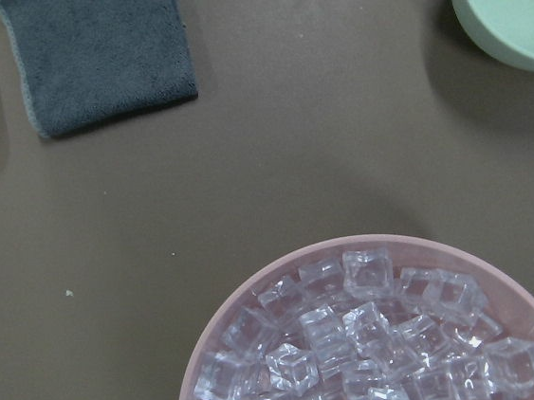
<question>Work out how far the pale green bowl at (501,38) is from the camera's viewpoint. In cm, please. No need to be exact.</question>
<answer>About 25 cm from the camera.</answer>
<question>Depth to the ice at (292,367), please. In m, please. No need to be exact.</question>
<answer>Around 0.26 m.</answer>
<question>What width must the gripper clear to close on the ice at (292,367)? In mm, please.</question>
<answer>28 mm wide.</answer>
